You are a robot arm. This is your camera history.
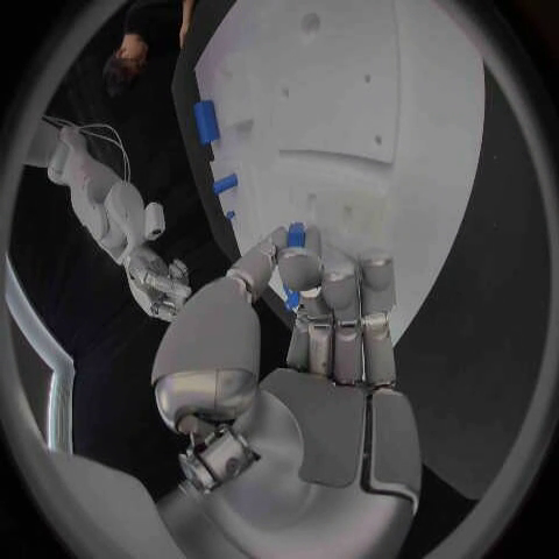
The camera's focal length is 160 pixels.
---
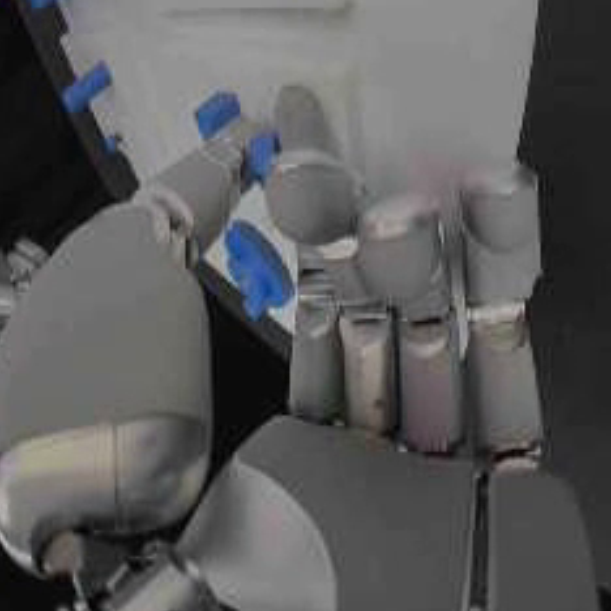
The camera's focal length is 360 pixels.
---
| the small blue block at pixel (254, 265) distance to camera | 227 mm. |
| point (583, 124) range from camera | 76 mm. |
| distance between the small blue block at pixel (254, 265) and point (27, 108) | 934 mm. |
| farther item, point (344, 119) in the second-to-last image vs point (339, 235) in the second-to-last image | Point (339, 235) in the second-to-last image. |
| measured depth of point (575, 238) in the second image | 100 mm. |
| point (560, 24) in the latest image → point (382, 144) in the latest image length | 71 mm. |
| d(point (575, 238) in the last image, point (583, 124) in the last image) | 35 mm. |
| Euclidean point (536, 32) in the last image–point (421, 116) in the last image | 44 mm. |
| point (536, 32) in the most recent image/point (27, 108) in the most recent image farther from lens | Point (27, 108) in the most recent image. |
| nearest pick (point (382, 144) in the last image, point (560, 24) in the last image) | Point (560, 24) in the last image. |
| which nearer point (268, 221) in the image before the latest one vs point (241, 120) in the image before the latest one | Point (241, 120) in the image before the latest one. |
